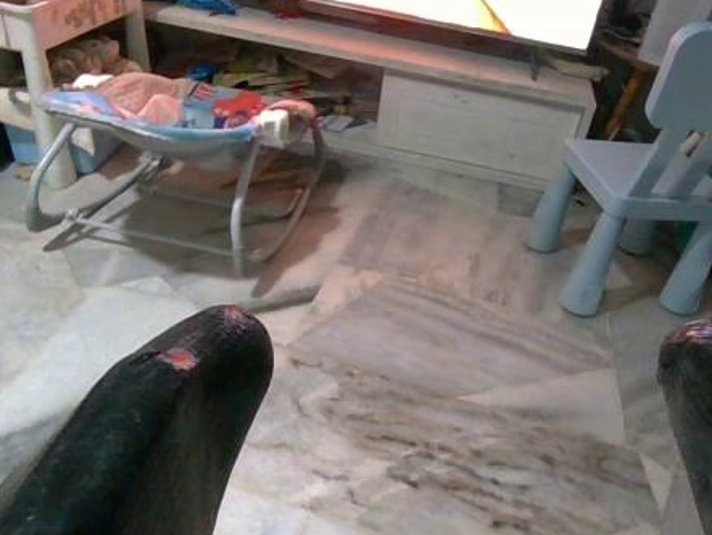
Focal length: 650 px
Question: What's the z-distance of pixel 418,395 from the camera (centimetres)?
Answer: 110.2 centimetres

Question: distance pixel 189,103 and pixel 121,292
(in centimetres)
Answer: 53.9 centimetres

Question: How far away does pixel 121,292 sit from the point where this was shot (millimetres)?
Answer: 1270 millimetres

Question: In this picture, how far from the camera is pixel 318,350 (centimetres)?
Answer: 117.5 centimetres

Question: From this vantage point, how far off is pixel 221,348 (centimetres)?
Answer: 8.8 centimetres

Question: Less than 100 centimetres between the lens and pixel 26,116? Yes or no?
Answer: no

